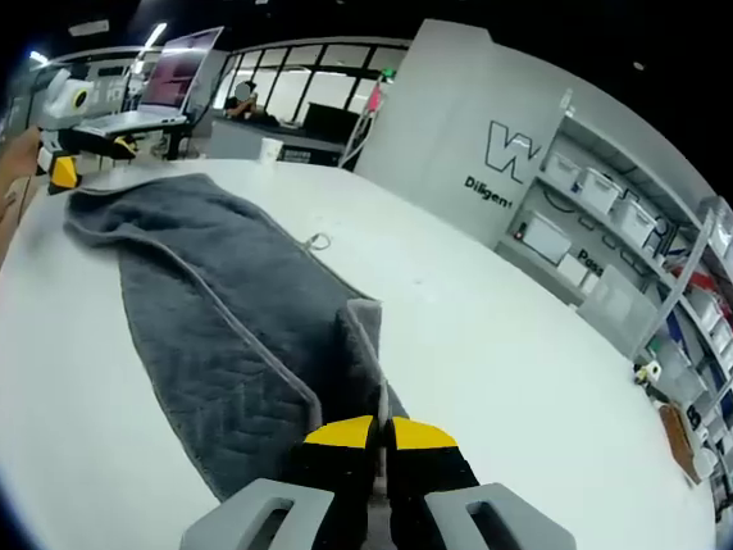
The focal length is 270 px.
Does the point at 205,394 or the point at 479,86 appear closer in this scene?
the point at 205,394

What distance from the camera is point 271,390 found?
0.172 meters

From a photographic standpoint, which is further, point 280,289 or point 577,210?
point 577,210

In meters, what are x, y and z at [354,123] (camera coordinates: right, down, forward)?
(-0.160, -1.906, 3.027)

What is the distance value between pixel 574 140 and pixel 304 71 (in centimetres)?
421.3

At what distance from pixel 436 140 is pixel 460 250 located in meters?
2.222

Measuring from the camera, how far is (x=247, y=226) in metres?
0.376

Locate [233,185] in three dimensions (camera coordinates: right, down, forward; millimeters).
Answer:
(-297, -205, 534)

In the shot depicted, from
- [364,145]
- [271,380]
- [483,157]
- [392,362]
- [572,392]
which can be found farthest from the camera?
[364,145]

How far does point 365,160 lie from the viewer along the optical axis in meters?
2.844

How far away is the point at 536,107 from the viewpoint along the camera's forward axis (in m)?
1.841

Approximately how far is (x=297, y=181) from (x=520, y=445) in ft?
2.500

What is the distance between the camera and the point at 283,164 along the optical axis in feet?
2.852

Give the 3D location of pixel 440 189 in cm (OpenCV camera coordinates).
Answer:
(74.0, -87.9, 258.5)

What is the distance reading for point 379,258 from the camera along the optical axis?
0.464 meters

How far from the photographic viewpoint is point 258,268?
0.987 ft

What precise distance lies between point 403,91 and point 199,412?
309.1 centimetres

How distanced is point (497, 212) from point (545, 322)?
6.911 feet

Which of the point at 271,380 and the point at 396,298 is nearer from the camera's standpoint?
the point at 271,380

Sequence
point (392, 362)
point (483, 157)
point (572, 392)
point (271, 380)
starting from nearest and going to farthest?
point (271, 380)
point (392, 362)
point (572, 392)
point (483, 157)

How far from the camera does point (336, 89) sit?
343.3 cm

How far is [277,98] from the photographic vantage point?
13.176 ft

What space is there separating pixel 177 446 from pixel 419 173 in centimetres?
285.8
